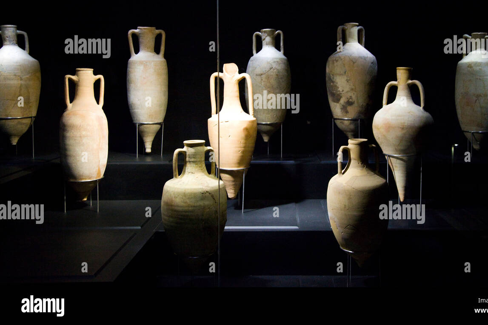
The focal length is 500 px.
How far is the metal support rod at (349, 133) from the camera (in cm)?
345.1
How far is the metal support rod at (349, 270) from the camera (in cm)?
256.8
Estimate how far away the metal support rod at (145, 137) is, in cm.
335.7
